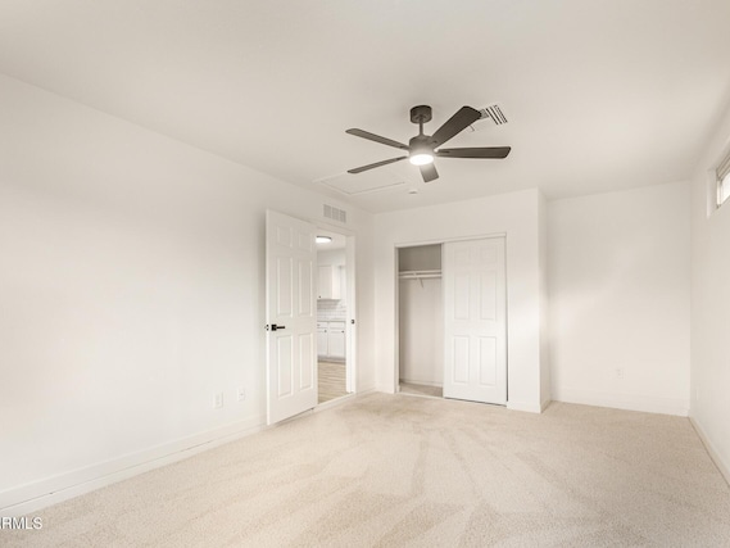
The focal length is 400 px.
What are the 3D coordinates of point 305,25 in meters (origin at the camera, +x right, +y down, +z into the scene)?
(-0.28, -1.19, 1.93)

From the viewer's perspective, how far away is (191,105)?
2727 mm

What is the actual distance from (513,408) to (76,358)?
4.25 m

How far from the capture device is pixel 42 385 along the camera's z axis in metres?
2.47

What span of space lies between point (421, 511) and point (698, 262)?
3.61 m

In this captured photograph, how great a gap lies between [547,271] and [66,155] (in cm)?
495

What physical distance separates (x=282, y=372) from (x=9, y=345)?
2195mm

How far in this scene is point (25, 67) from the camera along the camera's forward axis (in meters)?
2.30

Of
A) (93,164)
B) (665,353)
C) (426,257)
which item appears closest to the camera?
(93,164)

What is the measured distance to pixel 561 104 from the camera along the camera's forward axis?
2.72 m

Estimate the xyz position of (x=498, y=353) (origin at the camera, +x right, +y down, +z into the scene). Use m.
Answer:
(1.61, 0.96, 4.88)

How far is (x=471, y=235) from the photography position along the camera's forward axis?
5.05 meters

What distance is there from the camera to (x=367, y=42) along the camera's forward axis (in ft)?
6.76

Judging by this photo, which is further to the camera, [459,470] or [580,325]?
[580,325]

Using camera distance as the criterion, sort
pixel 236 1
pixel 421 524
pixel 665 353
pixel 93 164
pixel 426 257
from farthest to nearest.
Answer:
pixel 426 257 > pixel 665 353 > pixel 93 164 > pixel 421 524 > pixel 236 1

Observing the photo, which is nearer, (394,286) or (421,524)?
(421,524)

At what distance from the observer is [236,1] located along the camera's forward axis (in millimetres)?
1785

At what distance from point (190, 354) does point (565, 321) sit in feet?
14.2

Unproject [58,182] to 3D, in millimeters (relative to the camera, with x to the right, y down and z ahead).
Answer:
(-1985, -589, 2595)

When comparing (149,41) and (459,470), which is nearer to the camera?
(149,41)

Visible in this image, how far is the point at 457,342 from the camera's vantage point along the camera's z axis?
521 cm

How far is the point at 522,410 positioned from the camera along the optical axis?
4593 mm

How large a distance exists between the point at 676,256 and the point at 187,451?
5.31 meters
